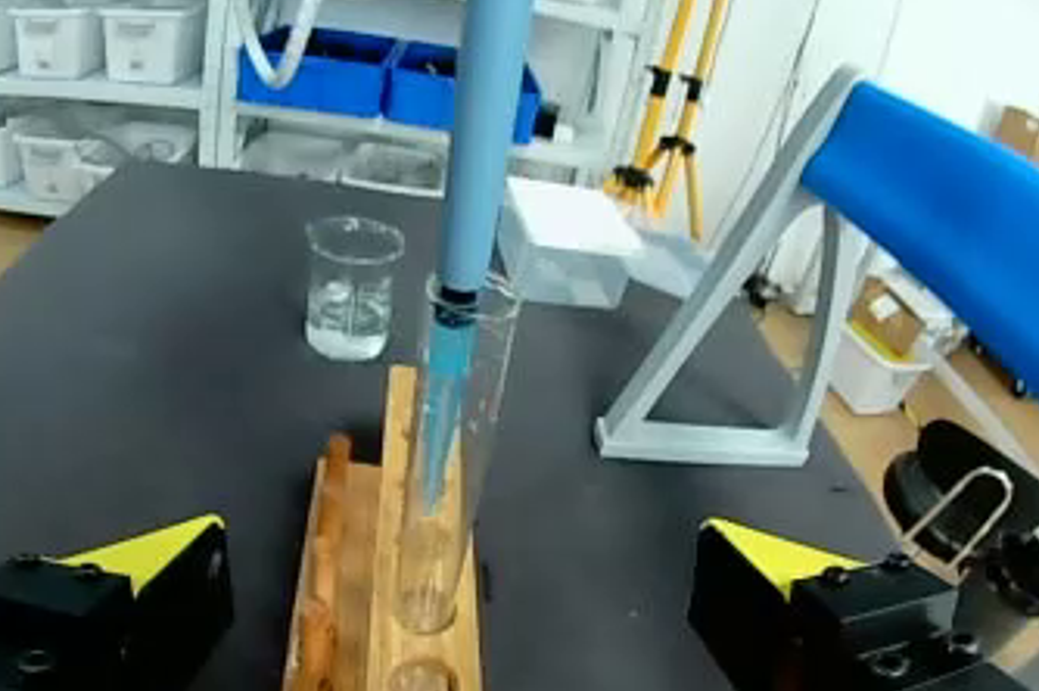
will need to grip the test tube, how wide is it
Tell me briefly.
=> The test tube is approximately 1.8 centimetres in width.
